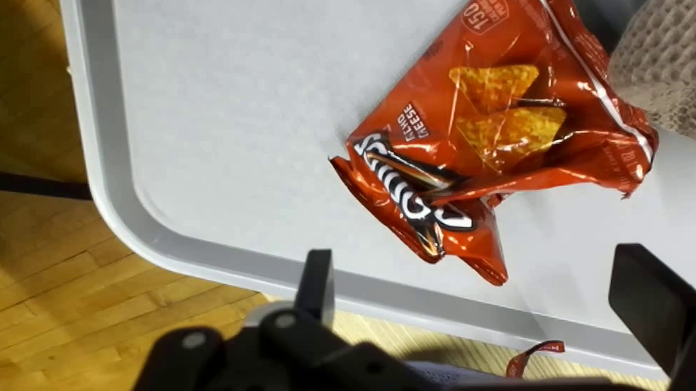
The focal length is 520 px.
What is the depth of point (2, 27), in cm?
107.5
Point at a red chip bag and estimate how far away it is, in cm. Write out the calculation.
Position in the image: (501, 121)
Edges: (412, 249), (598, 43)
Apparent span = √((598 - 412)² + (249 - 43)²) = 278 px
Actual span ≈ 12.1 cm
Depth = focal length × actual span / apparent span = 520 × 12.1 / 278 = 22.6 cm
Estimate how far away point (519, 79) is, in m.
0.22
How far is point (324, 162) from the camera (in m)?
0.30
